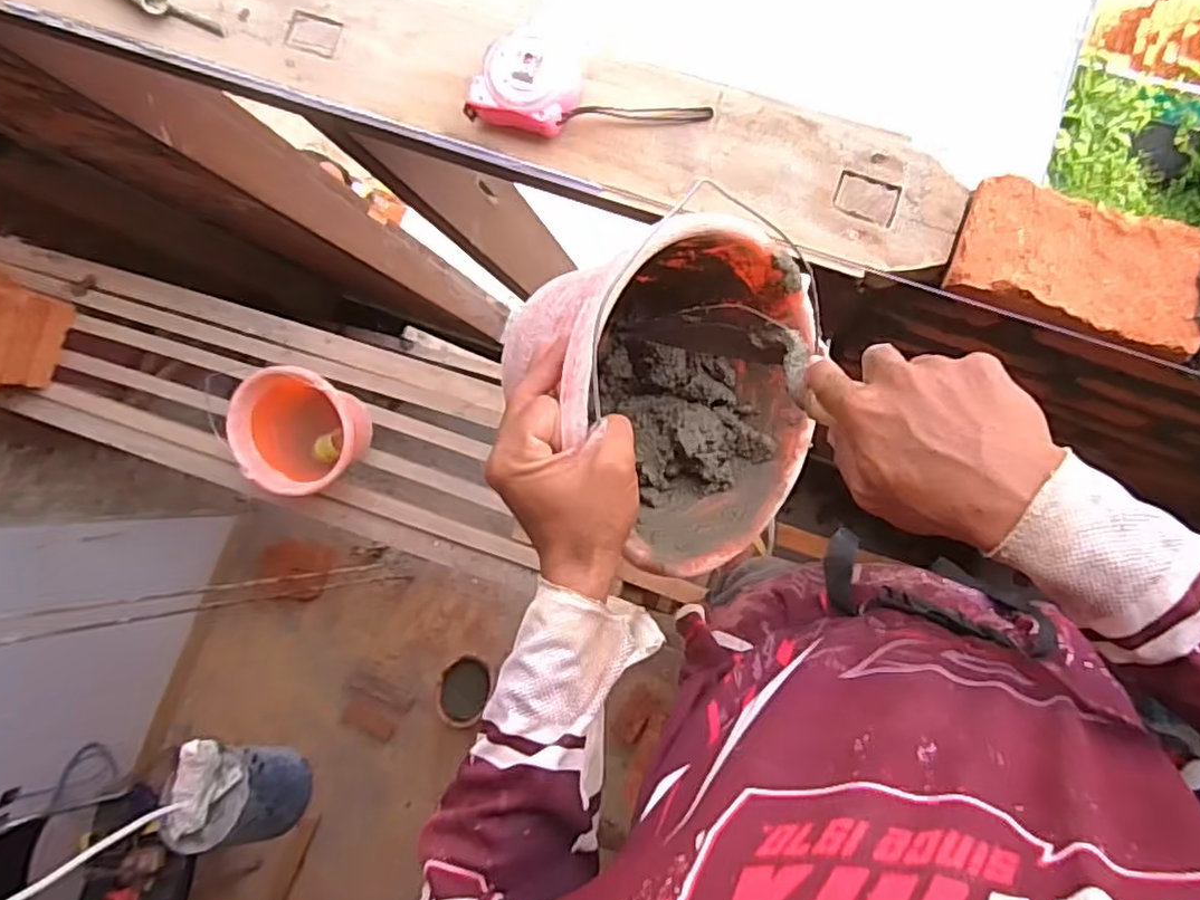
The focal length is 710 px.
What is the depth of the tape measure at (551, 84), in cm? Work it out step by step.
Edge pixels: (489, 46), (711, 119)
Actual span ≈ 20.3 cm
Span in pixels = √((711 - 489)² + (119 - 46)²) = 234 px
Distance from the camera = focal length × actual span / span in pixels = 710 × 20.3 / 234 = 61.6 cm
